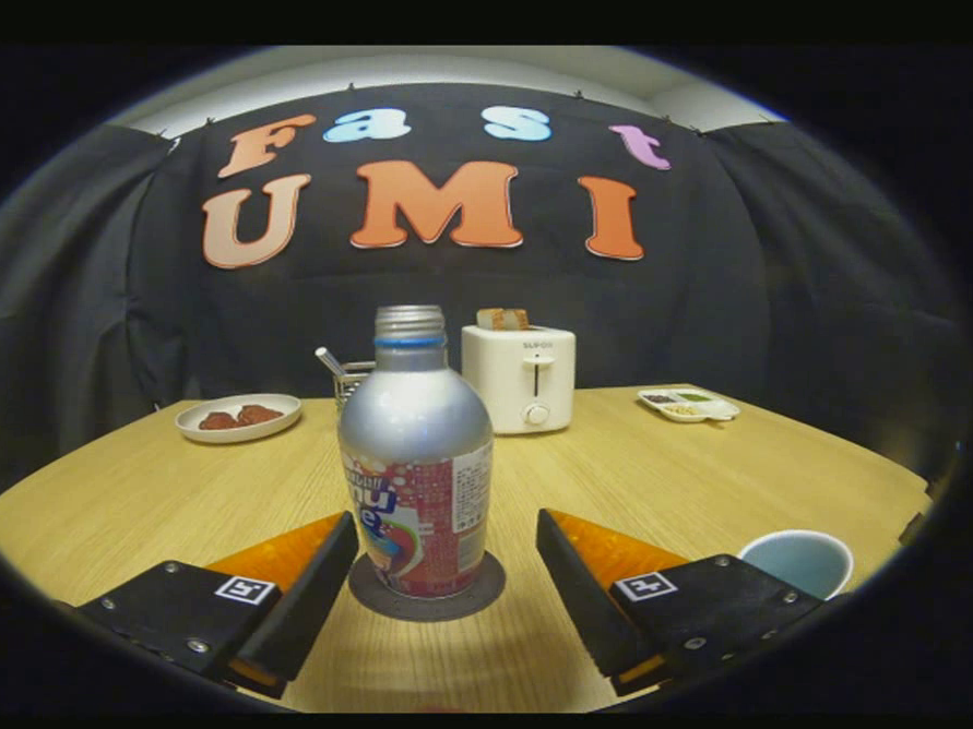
Query: If you use the small divided tray at (689,404) as a reference, is the silver bottle at (415,456) on the left or the right in the photo?
Result: left
Query: To get to the white toaster at (519,377) in this view, which way must the small divided tray at (689,404) slide, left or right?
Result: left
Query: On the screen, to get to the white toaster at (519,377), which vertical direction does the round dark coaster at (430,610) need to take?
Result: up
Query: To move the silver bottle at (415,456) onto the spot where the round dark coaster at (430,610) is, which way and how far in camera left/right, up/down and forward/back?
Result: 0.2 inches to the right, 4.8 inches down, 1.6 inches forward
Query: The round dark coaster at (430,610) is the goal: which vertical direction on screen gets the small divided tray at (689,404) there?
Result: down
Query: Is the 2 inches finger gap wide enough to fit the silver bottle at (415,456)?
Result: no
Query: to bring the white toaster at (519,377) to the round dark coaster at (430,610), closer to camera or farther from camera?
Result: closer
